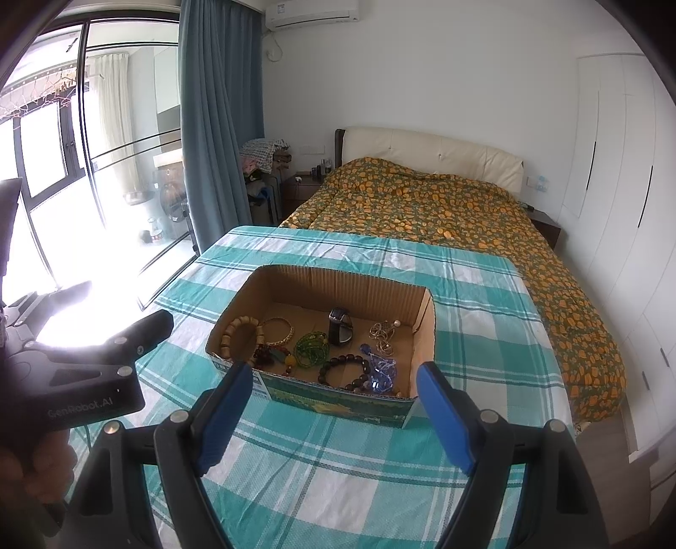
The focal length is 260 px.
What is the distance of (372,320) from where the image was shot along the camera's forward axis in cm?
45.9

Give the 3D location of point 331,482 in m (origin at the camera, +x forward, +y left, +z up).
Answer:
(0.251, 0.003, -0.227)

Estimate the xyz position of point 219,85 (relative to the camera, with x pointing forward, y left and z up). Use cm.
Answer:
(127.0, 81.0, 147.0)

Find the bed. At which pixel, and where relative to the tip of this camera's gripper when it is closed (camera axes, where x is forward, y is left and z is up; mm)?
(464, 215), offset (1485, -932, 580)

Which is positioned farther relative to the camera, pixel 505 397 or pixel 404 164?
pixel 404 164

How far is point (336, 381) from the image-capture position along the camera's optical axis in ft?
1.191

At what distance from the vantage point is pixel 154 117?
1.778 metres

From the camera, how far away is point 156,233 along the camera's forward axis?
2.391 metres

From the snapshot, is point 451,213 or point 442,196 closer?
point 451,213

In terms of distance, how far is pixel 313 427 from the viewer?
1.020 ft

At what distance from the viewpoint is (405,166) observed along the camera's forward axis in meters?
1.961

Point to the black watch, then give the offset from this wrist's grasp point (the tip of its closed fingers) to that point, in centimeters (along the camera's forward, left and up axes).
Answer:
(340, 330), offset (28.5, -1.0, -2.4)

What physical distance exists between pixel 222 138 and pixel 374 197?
3.981 ft

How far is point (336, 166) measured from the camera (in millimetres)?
2237

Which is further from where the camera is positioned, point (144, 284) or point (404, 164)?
point (404, 164)

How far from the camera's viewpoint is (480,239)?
1346 millimetres

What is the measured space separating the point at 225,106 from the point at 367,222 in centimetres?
136.8

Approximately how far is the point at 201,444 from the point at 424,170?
230.5 cm

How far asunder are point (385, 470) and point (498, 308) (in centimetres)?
40.8
